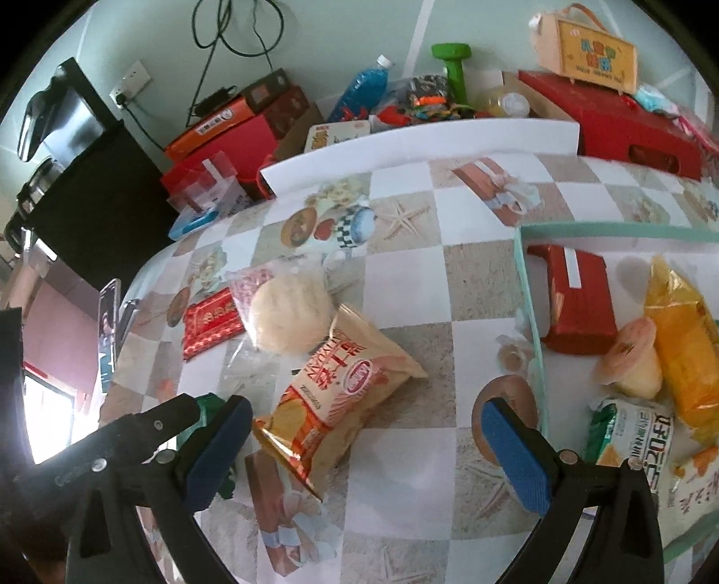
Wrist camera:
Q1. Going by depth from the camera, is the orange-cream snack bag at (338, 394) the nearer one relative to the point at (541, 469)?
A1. No

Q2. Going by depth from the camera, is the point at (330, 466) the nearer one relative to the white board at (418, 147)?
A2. Yes

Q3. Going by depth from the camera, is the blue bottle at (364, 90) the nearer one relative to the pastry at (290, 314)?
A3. No

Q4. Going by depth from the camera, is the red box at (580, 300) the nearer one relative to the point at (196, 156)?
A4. Yes

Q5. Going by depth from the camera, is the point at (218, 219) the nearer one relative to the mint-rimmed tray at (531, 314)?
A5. No

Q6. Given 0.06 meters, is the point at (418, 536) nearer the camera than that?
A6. No

